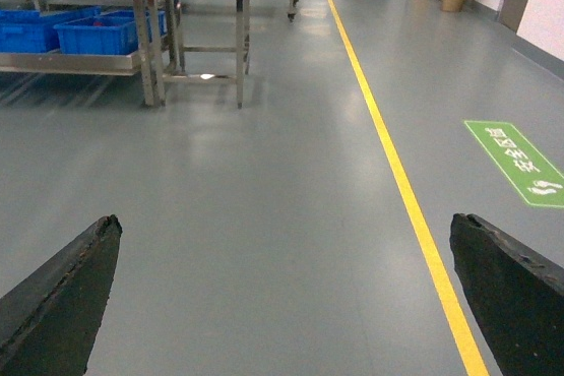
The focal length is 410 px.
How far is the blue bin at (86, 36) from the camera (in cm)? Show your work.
True span ~ 39.0 cm
Opposite edges: (59, 36), (135, 36)
Span in the image = 135 - 59 = 76 px
Depth = focal length * true span / span in the image = 410 * 39.0 / 76 = 210.4 cm
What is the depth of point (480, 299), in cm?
9.0
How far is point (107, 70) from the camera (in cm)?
218.9
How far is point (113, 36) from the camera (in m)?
2.115
